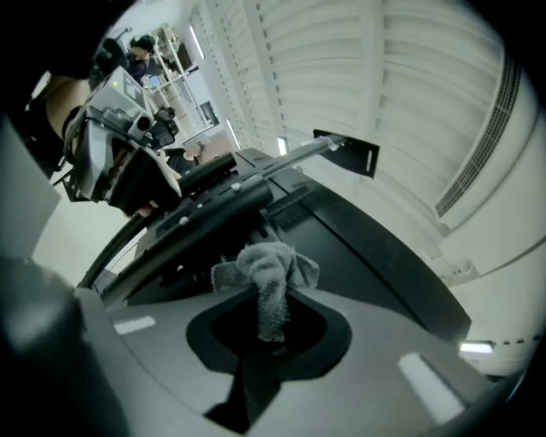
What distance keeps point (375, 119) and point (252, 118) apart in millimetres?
3351

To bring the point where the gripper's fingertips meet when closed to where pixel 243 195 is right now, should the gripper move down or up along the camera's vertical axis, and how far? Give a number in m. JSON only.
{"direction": "up", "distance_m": 0.084}

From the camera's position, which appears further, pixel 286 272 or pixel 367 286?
pixel 367 286

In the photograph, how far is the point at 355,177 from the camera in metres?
1.48

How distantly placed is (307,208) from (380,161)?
1.46 m

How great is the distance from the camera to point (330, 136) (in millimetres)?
335

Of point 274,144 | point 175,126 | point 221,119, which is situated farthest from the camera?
point 221,119

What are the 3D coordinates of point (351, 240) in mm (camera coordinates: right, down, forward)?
(157, 46, 236)

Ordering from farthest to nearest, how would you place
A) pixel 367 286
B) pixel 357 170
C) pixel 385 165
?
1. pixel 385 165
2. pixel 357 170
3. pixel 367 286

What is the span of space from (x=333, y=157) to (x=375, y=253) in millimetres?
365

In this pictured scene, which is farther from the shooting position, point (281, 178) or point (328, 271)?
point (281, 178)

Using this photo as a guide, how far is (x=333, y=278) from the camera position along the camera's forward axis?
0.635ft

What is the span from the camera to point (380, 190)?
4.242 feet

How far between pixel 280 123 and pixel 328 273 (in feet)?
9.24

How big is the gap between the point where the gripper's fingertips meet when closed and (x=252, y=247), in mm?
29

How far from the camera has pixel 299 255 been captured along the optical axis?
11.3 centimetres

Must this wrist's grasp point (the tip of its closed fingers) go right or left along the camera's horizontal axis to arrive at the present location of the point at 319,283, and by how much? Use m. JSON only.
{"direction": "right", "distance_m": 0.083}

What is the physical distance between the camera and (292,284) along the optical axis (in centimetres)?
9.7

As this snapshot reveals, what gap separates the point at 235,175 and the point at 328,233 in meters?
0.28

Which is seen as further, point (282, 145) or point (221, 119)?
point (221, 119)

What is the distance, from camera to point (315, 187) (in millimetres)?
376

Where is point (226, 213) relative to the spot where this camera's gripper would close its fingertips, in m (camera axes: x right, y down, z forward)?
(-0.058, -0.058, 0.067)

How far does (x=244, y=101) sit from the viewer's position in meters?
2.78

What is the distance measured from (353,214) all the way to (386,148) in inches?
53.25

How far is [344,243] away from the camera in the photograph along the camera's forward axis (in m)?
0.23

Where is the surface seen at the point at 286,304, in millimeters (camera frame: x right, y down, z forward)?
(10, 66, 88)

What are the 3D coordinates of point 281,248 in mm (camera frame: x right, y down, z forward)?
(7, 27, 109)
